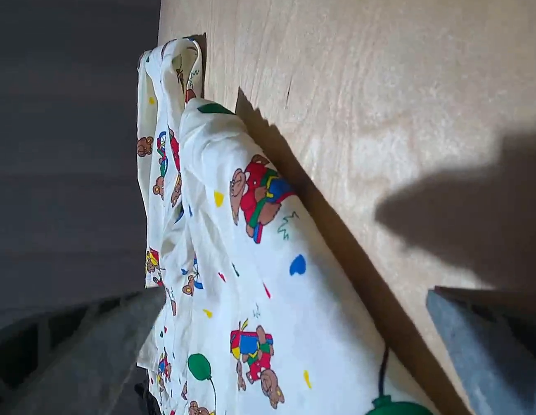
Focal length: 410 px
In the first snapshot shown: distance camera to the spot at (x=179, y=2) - 0.410m.
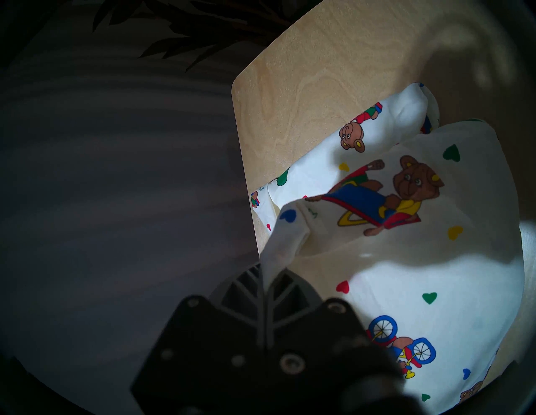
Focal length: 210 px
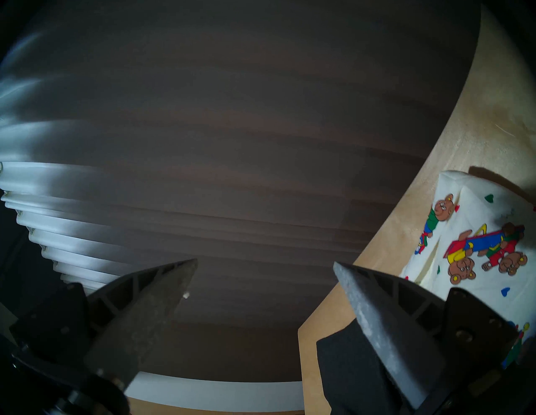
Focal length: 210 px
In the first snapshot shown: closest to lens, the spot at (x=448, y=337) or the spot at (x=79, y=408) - The spot at (x=79, y=408).
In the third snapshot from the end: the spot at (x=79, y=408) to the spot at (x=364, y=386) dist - 0.080m.
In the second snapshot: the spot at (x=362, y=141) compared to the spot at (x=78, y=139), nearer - The spot at (x=362, y=141).
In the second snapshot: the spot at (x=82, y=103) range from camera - 0.544m.
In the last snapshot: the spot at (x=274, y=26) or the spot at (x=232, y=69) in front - The spot at (x=274, y=26).
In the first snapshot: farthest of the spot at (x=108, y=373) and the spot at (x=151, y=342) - The spot at (x=151, y=342).
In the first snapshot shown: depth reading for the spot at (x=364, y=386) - 0.120m.
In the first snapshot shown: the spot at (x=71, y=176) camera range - 1.108m.
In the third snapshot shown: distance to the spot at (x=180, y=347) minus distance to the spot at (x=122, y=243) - 0.723m.
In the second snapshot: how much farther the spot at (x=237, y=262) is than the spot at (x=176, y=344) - 0.819m.
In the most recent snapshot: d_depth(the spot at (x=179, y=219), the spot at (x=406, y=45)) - 0.537m.
